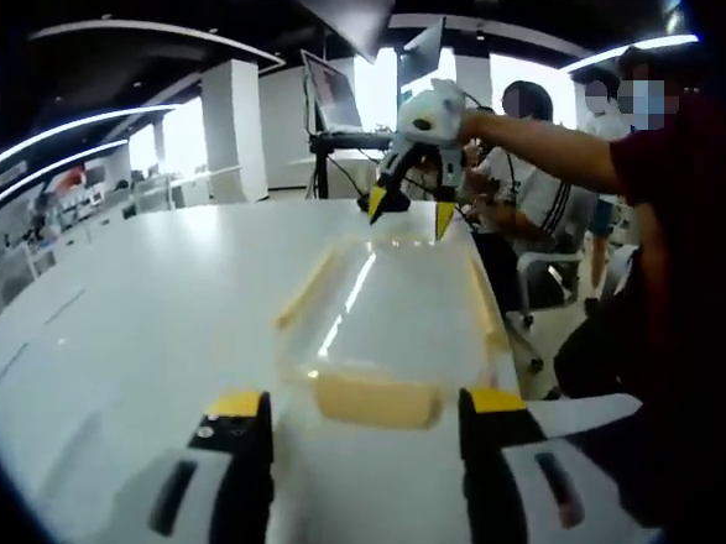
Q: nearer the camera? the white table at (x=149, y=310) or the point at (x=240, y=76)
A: white table at (x=149, y=310)
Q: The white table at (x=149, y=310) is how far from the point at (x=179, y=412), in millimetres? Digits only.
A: 160
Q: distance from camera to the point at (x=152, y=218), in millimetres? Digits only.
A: 651
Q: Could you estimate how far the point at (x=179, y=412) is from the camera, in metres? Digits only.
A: 0.117
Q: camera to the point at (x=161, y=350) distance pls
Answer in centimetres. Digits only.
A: 16.4
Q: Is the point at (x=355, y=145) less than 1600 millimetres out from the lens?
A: Yes
